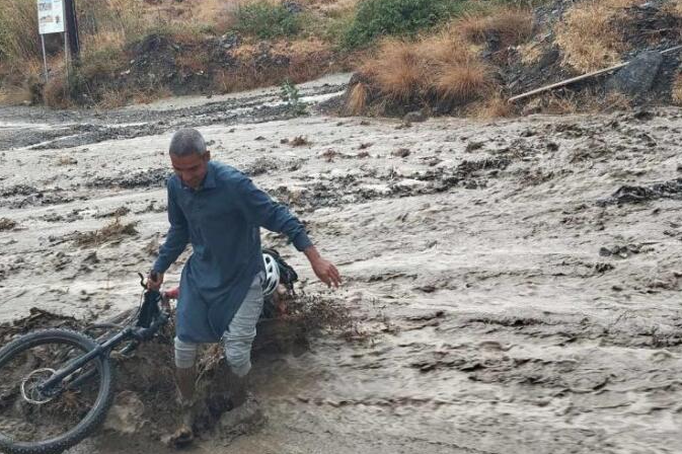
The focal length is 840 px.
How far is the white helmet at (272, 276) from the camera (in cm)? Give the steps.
Opposite edges: (270, 249), (270, 296)
Actual span ≈ 25.1 cm
Apparent span = 296 − 249 = 47 px
Depth = focal length × actual span / apparent span = 840 × 25.1 / 47 = 448.6 cm
